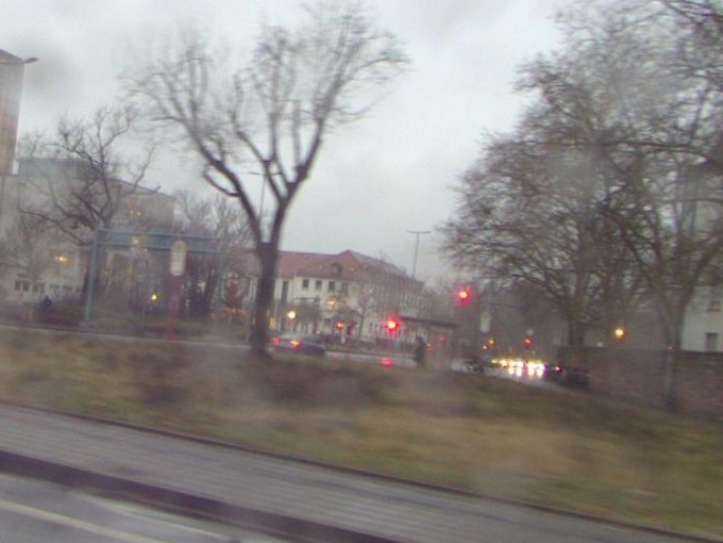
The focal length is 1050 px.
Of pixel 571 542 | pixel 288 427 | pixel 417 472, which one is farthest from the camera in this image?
pixel 288 427

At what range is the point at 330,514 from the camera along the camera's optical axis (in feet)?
30.4

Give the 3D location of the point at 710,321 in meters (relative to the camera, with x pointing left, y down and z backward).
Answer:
(-22.34, 3.32, -75.28)

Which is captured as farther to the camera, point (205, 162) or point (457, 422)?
point (205, 162)

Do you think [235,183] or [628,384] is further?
[628,384]

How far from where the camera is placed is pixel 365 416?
15724mm

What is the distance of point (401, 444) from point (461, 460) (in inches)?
32.3

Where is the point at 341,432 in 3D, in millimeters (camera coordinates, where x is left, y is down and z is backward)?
(280, 2013, -13798)

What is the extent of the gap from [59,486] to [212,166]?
20.8 m

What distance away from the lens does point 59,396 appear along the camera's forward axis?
47.0 ft

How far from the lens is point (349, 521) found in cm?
913

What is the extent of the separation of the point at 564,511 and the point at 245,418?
4768 millimetres

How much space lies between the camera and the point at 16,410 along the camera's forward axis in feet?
42.7

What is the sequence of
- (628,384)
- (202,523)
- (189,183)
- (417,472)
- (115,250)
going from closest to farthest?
(202,523) < (417,472) < (189,183) < (628,384) < (115,250)

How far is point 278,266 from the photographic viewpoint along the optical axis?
3097cm

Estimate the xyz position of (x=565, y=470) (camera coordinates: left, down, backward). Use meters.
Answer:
(-2.33, 2.28, -13.07)

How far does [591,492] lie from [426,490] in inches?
83.0

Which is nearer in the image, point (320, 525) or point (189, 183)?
point (320, 525)

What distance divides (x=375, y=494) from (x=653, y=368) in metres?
37.6

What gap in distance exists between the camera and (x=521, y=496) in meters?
11.4

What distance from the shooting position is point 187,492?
9.36 meters

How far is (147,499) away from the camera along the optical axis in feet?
30.2

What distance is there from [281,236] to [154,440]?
1913 centimetres
